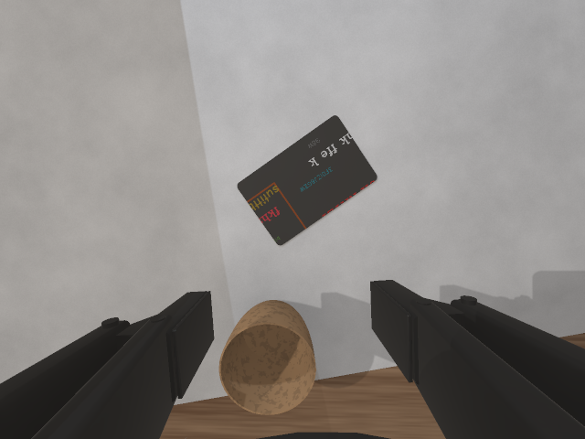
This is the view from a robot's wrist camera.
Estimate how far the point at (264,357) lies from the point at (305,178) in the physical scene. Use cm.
13cm
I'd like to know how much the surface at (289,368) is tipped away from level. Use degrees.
80°
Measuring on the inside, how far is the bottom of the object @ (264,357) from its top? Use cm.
4cm
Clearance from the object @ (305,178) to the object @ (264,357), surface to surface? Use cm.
4cm
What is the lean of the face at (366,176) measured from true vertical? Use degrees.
90°
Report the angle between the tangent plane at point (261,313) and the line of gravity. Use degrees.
2°
